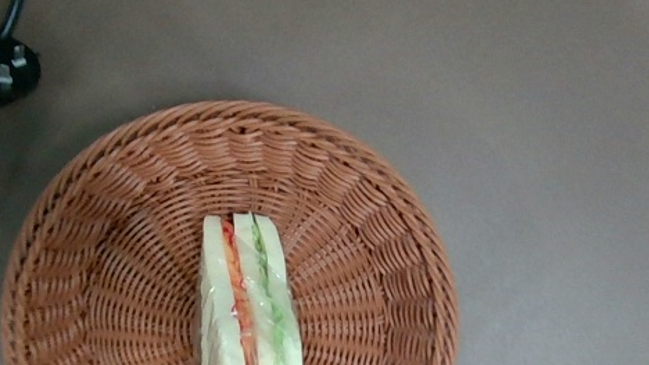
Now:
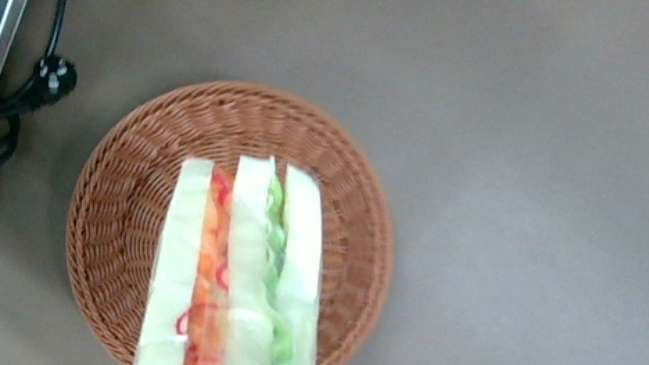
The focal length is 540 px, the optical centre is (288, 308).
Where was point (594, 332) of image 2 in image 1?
out of view
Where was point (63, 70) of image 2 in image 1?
[20, 60]
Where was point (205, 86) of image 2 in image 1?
[222, 106]
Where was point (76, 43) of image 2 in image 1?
[46, 25]
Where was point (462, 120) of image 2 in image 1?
[554, 183]
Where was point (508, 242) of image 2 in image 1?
[593, 344]
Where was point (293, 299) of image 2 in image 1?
moved
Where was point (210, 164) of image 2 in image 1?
moved
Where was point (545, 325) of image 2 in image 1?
out of view
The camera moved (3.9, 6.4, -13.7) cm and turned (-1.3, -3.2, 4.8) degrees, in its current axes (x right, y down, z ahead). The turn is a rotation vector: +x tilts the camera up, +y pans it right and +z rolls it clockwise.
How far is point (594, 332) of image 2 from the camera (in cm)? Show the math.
Same point in image 1: out of view, so can't triangulate
Depth by eye ≈ 55.1 cm
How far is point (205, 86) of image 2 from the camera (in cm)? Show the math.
Same point in image 1: (222, 106)
Lens distortion: small
Without the rotation = (222, 106) rotated by (1.3, 3.2, -4.8) degrees = (235, 98)
Disparity in x = 235 − 205 = 30 px
Pixels from centre = 235 − 288 = -53 px
Depth = (focal length × move right − pixels from centre × move ahead) ÷ disparity = (540 × 3.9 − (-53) × (-13.7)) ÷ 30 = (2106 − 726.1) ÷ 30 = 1379.9 ÷ 30 = 46.0 cm
